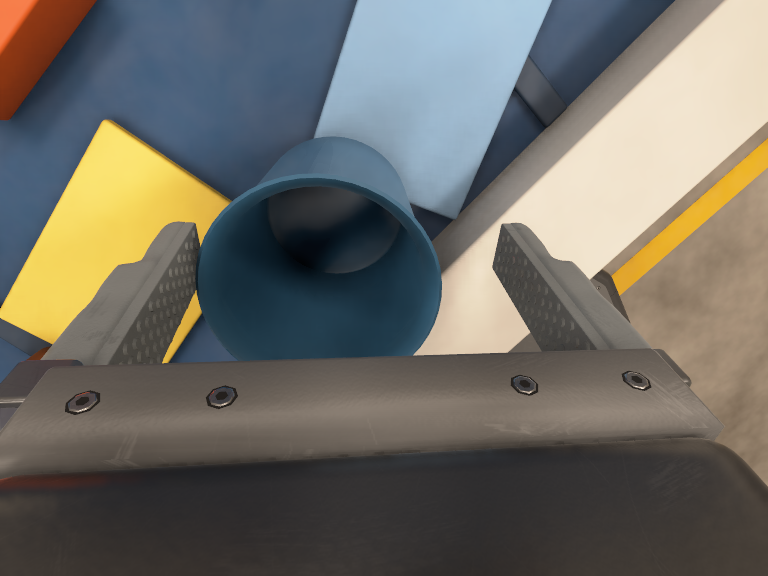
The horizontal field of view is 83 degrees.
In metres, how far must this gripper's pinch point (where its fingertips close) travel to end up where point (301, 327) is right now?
0.056

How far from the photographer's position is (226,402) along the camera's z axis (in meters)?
0.068

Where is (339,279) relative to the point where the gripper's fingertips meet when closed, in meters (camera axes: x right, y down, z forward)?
(-0.014, 0.011, 0.086)

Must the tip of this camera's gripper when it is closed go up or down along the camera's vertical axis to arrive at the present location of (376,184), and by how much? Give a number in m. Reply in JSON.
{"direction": "up", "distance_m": 0.022}

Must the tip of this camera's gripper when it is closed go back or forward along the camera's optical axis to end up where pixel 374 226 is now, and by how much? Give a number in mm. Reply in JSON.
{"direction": "forward", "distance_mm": 81}

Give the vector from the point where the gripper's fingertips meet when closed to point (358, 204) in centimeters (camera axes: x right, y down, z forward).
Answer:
(-0.3, -3.0, 7.5)

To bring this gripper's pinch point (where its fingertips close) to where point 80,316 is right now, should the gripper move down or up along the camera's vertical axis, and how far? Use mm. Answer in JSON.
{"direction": "down", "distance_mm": 23}

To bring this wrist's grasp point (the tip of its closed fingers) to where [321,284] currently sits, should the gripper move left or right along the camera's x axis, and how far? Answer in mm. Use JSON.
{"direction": "left", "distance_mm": 24}

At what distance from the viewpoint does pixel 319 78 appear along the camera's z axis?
0.732ft

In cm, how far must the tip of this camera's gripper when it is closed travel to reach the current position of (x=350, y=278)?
8.6

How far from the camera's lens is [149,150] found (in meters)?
0.220

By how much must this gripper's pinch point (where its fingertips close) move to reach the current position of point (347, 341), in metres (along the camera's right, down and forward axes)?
(-0.005, 0.040, 0.029)

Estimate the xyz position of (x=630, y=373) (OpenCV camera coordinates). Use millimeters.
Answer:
(44, 15, 78)

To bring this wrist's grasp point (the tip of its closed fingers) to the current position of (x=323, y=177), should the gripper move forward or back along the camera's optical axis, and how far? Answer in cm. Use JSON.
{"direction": "back", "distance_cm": 3.0}

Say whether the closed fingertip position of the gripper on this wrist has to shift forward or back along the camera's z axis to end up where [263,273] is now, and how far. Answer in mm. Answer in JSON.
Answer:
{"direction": "forward", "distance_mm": 46}

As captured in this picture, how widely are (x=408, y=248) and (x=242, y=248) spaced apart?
0.251 ft

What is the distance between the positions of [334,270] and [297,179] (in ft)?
0.408

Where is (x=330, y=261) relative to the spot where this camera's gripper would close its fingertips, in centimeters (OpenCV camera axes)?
(-2.0, 0.0, 9.0)

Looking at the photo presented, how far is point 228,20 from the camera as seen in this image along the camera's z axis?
0.211 m

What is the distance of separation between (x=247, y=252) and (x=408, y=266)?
0.074 metres
